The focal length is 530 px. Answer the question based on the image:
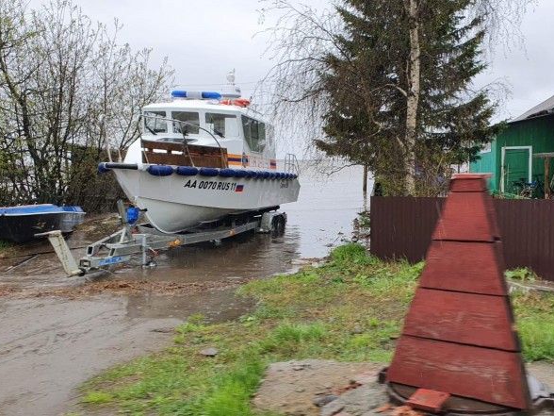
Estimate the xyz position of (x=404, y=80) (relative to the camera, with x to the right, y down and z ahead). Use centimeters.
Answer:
(291, -290, 1217)

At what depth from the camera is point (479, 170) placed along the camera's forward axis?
916 inches

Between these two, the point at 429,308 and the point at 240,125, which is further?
the point at 240,125

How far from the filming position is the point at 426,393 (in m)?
3.15

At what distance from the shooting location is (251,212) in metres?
16.3

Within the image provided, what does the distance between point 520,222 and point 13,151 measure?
15233 mm

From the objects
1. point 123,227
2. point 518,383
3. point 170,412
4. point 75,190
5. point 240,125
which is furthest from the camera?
point 75,190

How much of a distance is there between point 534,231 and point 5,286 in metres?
9.04

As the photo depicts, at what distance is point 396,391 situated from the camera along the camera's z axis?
131 inches

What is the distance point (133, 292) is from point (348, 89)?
593 centimetres

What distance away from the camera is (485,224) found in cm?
325

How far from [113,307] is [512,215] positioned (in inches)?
247

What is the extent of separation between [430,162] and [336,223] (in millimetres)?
9684

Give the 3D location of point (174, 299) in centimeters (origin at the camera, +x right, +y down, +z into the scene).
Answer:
(-160, 143, 838)

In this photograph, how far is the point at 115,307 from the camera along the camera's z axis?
7955 millimetres

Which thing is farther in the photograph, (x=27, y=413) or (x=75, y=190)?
(x=75, y=190)

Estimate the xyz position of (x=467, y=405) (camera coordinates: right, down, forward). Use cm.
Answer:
(109, 113, 305)

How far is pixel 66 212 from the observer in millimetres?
14666

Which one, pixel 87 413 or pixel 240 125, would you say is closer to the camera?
pixel 87 413

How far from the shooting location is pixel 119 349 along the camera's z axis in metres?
5.89

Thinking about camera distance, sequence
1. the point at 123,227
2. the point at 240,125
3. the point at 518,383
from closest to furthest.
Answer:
the point at 518,383 < the point at 123,227 < the point at 240,125

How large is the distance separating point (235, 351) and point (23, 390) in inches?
76.7

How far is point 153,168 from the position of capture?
11417 millimetres
